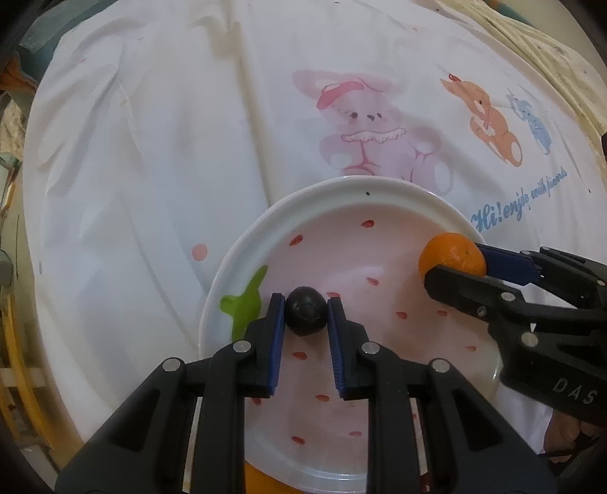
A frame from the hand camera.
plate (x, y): <341, 186>
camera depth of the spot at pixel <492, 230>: 14.8 cm
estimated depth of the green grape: not in this picture
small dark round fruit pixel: <305, 315>
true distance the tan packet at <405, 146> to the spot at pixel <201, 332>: no tan packet in view
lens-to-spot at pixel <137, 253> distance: 11.6 cm
